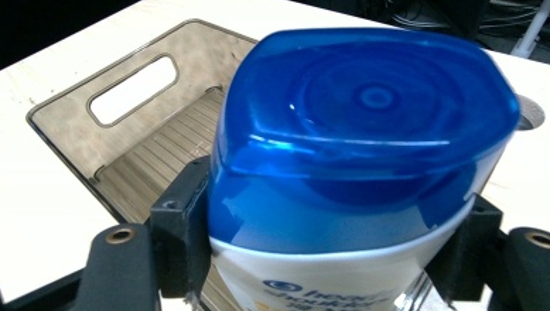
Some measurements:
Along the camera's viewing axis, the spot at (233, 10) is 0.445 m out.
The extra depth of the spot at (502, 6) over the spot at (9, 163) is 1.183 m.
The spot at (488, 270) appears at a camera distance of 0.068 m.
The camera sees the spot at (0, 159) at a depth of 0.306 m.
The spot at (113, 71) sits 0.244 m from the camera.
